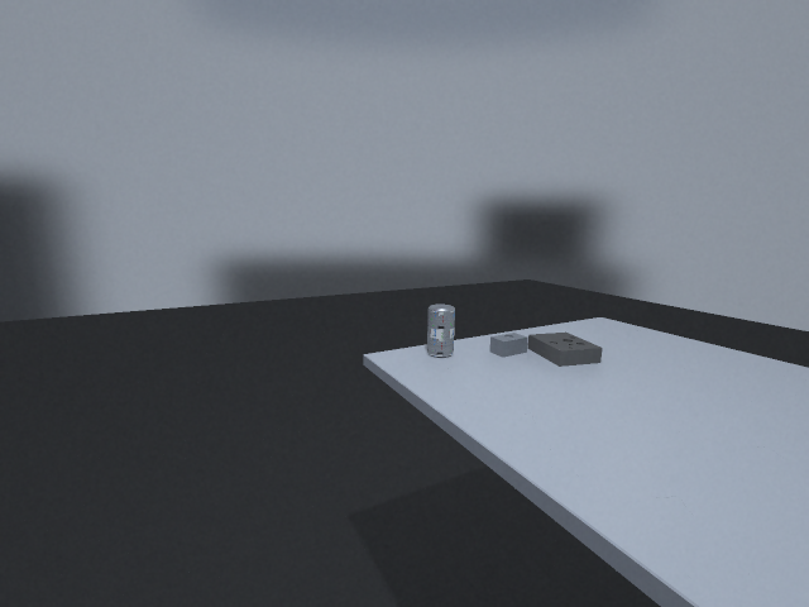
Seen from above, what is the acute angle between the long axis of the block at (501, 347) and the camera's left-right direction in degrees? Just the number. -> 30
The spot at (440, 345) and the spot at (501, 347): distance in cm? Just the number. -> 15
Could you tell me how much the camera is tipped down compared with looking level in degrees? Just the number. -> 12
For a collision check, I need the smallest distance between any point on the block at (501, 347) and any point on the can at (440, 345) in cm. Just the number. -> 10
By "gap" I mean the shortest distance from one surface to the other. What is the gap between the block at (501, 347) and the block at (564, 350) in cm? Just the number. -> 2
